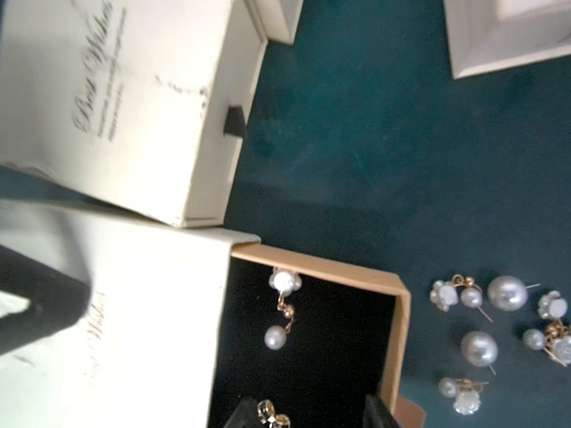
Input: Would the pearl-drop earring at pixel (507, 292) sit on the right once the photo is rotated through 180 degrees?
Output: no
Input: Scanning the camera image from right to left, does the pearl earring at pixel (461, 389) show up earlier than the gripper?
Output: yes
